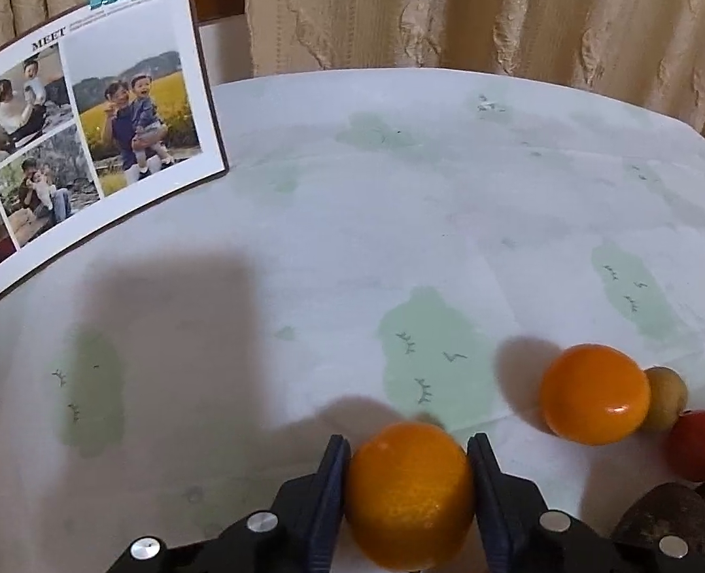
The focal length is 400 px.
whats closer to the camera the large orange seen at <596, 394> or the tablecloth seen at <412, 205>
The large orange
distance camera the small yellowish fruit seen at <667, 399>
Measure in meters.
0.113 meters
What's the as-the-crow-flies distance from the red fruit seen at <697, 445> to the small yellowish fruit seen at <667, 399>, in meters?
0.023 meters
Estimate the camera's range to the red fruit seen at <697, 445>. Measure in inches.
3.9 inches
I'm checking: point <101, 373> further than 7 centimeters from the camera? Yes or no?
Yes
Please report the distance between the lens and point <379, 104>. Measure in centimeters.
30.6 centimeters
